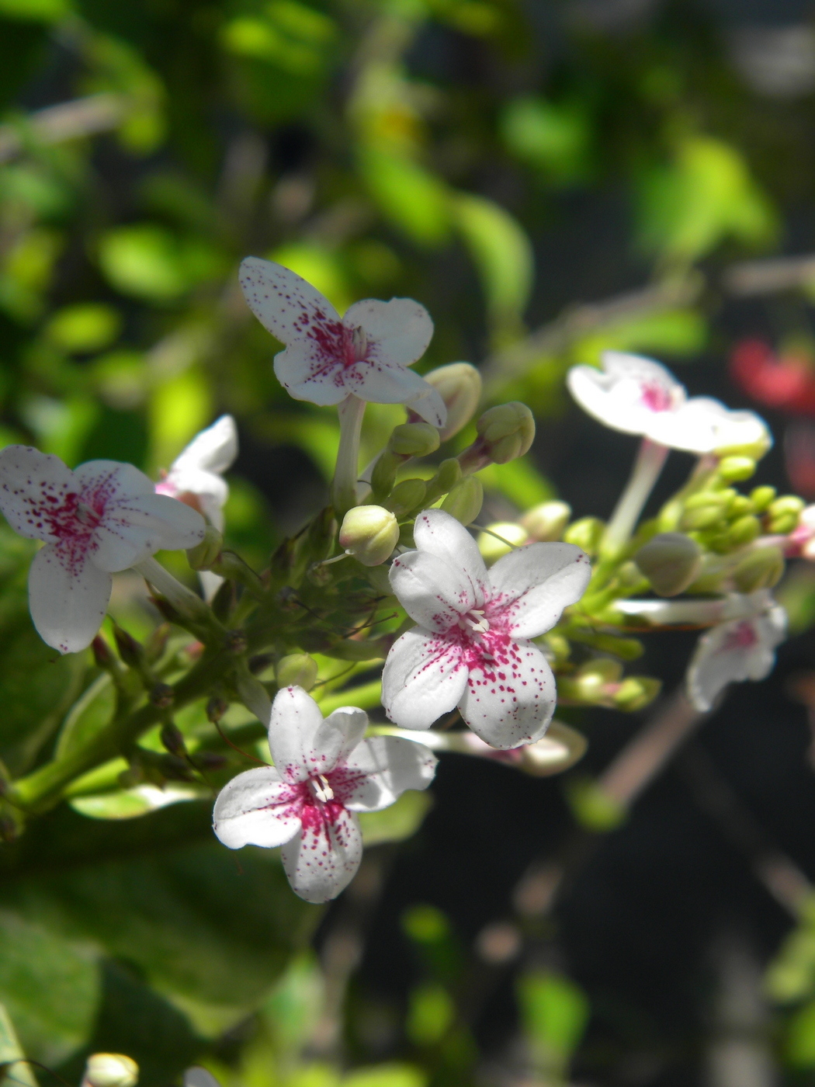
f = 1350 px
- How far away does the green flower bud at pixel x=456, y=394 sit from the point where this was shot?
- 19.1 centimetres
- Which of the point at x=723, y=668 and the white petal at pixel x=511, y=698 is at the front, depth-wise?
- The white petal at pixel x=511, y=698
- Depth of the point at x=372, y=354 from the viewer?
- 17.2 centimetres
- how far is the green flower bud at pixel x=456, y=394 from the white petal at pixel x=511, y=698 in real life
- 5.1 centimetres
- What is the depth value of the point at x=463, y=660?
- 16.2 centimetres
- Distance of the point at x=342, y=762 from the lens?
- 16.3 centimetres
